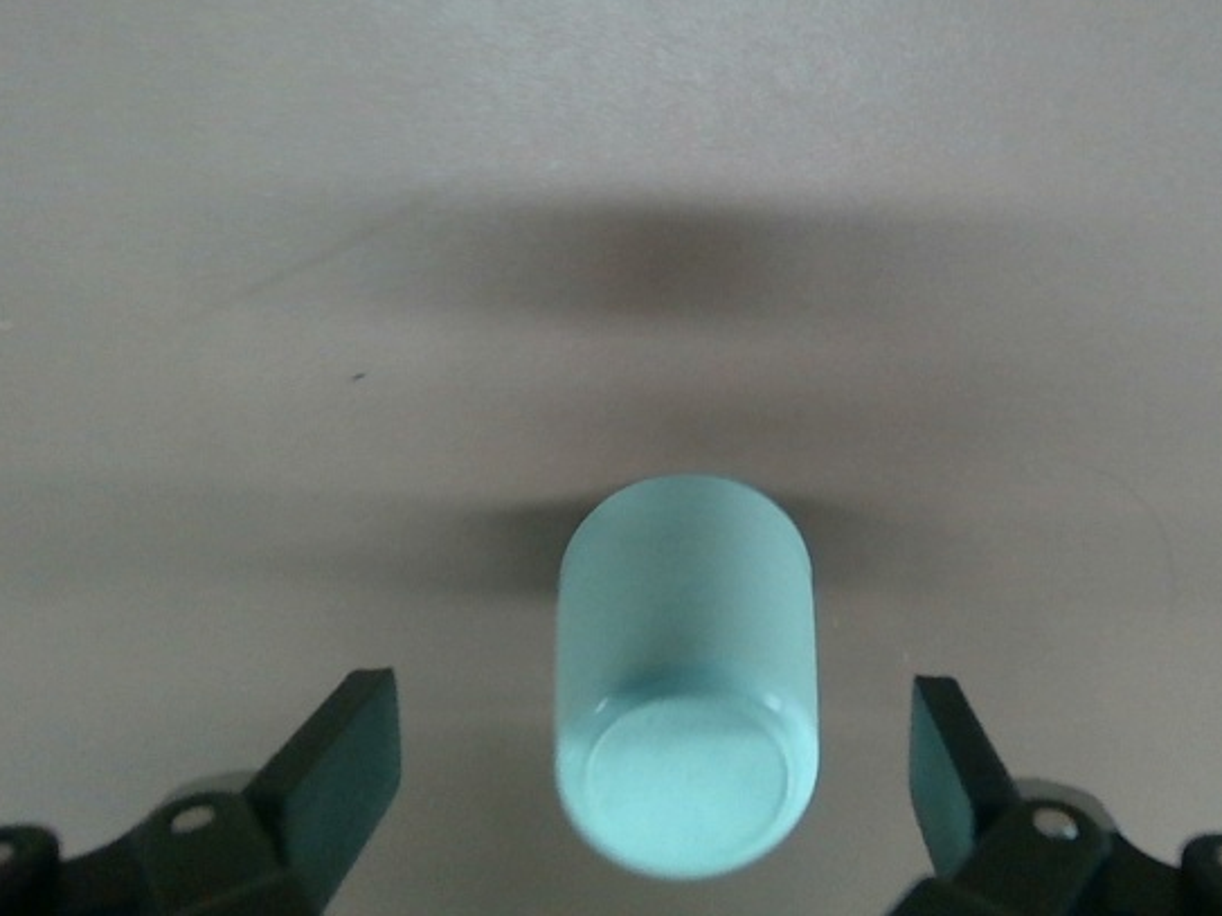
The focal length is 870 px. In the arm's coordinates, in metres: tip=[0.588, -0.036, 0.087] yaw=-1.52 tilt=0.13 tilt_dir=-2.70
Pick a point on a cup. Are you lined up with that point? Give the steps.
Cup: at (683, 703)
Where the gripper would land: (664, 653)
Gap right in the image ≈ 0.003 m
Gap up in the image ≈ -0.005 m
Image right, in the arm's axes = (cos(yaw), sin(yaw)) = (cos(-1.52), sin(-1.52)) = (0.051, -0.999)
Image up, in the arm's axes = (-sin(yaw), cos(yaw)) = (0.999, 0.051)
Move = gap right × image right + gap up × image up = 0.003 × (0.051, -0.999) + (-0.005) × (0.999, 0.051) = (-0.005, -0.003) m
Goal = tip + move = (0.588, -0.036) + (-0.005, -0.003) = (0.583, -0.039) m
Distance to move = √((-0.005)² + (-0.003)²) = 0.006 m
Lined up (within 0.02 m)? 0.006 < 0.02, so yes
